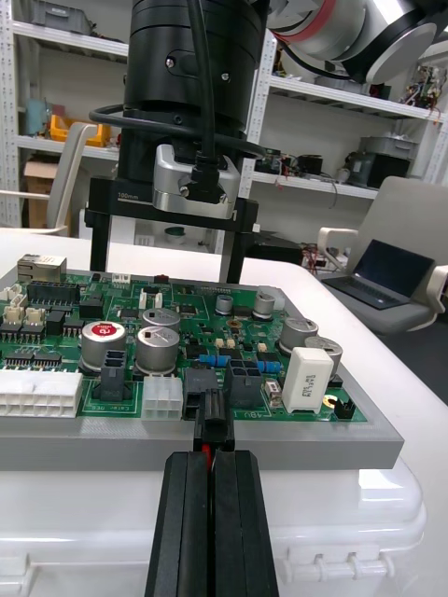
For this photo, is the black header at (200, 382) or the green circuit board at (351, 388) closer to the camera?
Answer: The black header
Looking at this photo, is point (350, 384) farther from the camera than point (342, 274)? Answer yes or no.
Answer: No
point (284, 147) further from lens than point (139, 305)
Answer yes or no.
Answer: Yes
How far apart are the black header at (200, 382) and the green circuit board at (351, 388) in real space, point to point? Roughly is fine.
Answer: 7 cm
how far away is point (183, 554) from the camera in this shot
Roughly is fine.
Answer: 8 cm
